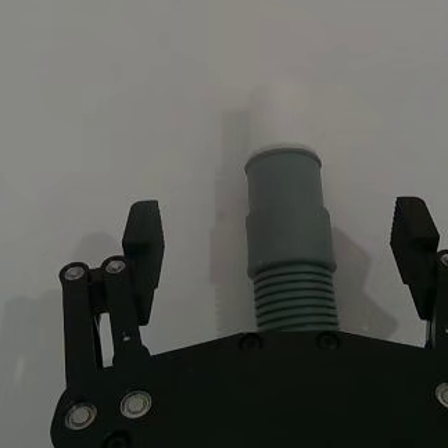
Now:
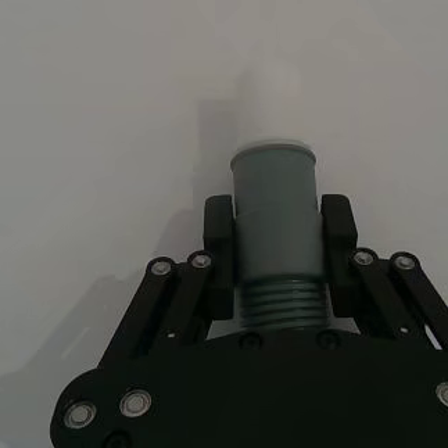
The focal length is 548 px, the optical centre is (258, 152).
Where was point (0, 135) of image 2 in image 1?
[20, 155]
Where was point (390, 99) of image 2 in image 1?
[365, 102]
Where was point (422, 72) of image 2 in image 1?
[393, 77]
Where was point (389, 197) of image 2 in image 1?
[366, 189]
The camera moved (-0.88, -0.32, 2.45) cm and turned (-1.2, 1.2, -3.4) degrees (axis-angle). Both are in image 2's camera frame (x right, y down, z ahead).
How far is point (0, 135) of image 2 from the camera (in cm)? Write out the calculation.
In image 1: (20, 155)
Lens distortion: small
Corrected for the turn = (20, 155) rotated by (1.2, -1.2, 3.4) degrees = (7, 129)
Disparity in x = 7 − 0 = 7 px, too small to triangulate
Estimated depth ≈ 20.8 cm
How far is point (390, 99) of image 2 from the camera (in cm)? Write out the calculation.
In image 1: (365, 102)
Lens distortion: small
Corrected for the turn = (365, 102) rotated by (1.2, -1.2, 3.4) degrees = (356, 97)
Disparity in x = 356 − 390 = -34 px
Pixels from centre = 356 − 258 = 98 px
Depth = (focal length × move right − pixels from centre × move ahead) ÷ disparity = (548 × (-0.88) − 98 × 2.45) ÷ (-34) = (-482.24 − 240.1) ÷ (-34) = -722.34 ÷ (-34) = 21.2 cm
